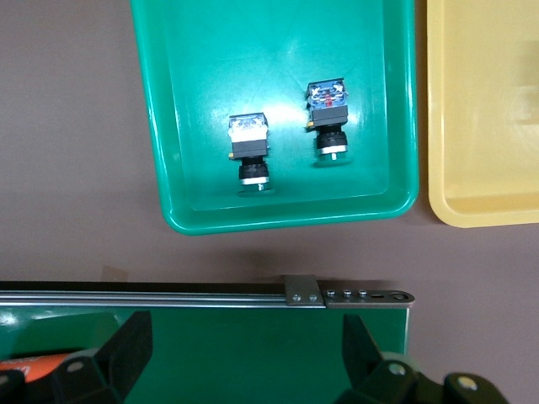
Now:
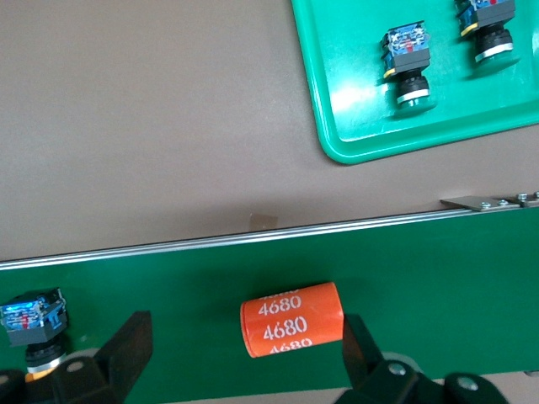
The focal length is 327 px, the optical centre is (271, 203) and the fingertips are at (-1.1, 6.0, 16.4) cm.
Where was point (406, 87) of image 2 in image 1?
[245, 172]
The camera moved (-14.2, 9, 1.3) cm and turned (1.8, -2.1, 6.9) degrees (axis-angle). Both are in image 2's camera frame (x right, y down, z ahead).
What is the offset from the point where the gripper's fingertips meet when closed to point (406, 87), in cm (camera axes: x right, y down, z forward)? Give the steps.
Same point in image 1: (245, 172)
Lens distortion: small
Corrected for the turn = (245, 172) rotated by (-1.8, 2.1, -6.9) degrees = (254, 185)
Disparity in x = 254 - 406 = -152 px
Pixels from centre = 254 - 271 = -17 px
Depth = (focal length × move right - pixels from centre × move ahead) / disparity = (327 × (-14.2) - (-17) × 1.3) / (-152) = (-4643.4 - (-22.1)) / (-152) = -4621.3 / (-152) = 30.4 cm
Right of the camera = (x - centre x) × depth / focal length = (406 - 271) × 30.4 / 327 = 12.6 cm
Down from the camera = (y - centre y) × depth / focal length = (87 - 203) × 30.4 / 327 = -10.8 cm
From the fingertips = (right, down, depth) - fingertips = (12.6, -10.8, 30.4) - (-1.1, 6.0, 16.4) = (13.7, -16.8, 14.0) cm
Would closing now pinch that exact spot? no
